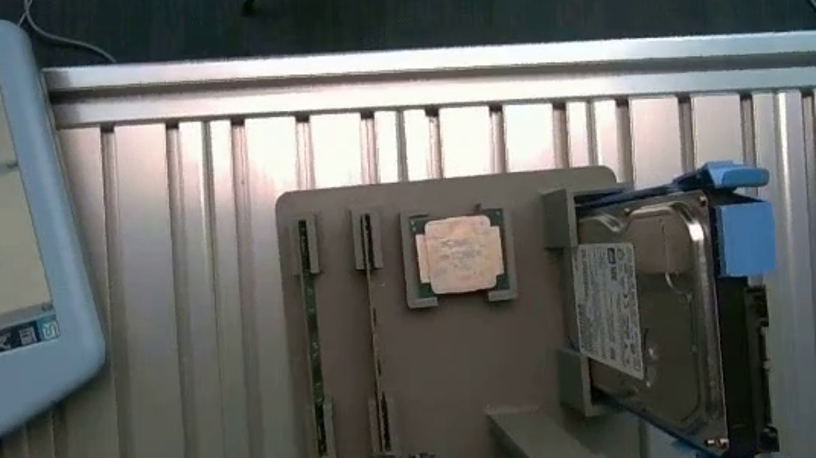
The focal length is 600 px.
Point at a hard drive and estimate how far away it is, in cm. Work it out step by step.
Pixel: (667, 259)
Edge pixels: (670, 187), (677, 435)
Span in pixels = √((677 - 670)² + (435 - 187)²) = 248 px
Physical span ≈ 10.2 cm
Distance = focal length × physical span / span in pixels = 600 × 10.2 / 248 = 24.7 cm
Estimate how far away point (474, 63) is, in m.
0.370
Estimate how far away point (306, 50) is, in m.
1.183
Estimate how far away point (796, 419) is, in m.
0.375
